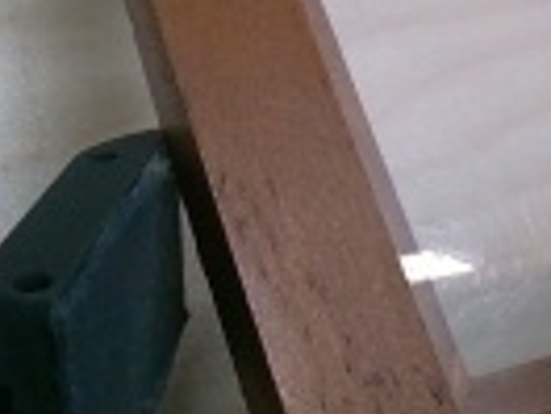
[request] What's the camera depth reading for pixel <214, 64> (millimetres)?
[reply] 86 mm
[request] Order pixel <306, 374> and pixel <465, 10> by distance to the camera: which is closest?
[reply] pixel <306, 374>
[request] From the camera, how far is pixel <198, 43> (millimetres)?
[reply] 86 mm
